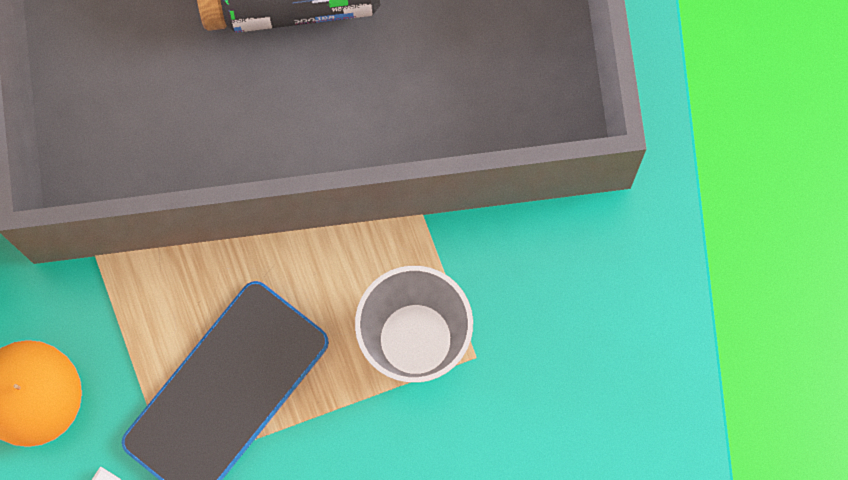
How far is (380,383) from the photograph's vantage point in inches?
57.23

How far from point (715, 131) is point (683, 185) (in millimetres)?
936

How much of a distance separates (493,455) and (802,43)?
3.594 feet

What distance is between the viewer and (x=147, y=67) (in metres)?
1.493

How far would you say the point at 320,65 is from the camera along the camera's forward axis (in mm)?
1492

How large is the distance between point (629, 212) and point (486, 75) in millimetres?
133

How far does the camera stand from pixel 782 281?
2.369m

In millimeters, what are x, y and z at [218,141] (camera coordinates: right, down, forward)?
(-137, -66, 1483)

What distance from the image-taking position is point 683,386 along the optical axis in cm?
145.3

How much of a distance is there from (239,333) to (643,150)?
295 millimetres

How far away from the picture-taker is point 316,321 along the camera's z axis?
4.794ft

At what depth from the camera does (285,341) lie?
145.1 centimetres

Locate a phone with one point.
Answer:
[226,388]

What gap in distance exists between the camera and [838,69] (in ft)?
7.907

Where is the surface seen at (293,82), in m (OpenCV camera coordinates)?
(-0.088, -0.106, 1.490)
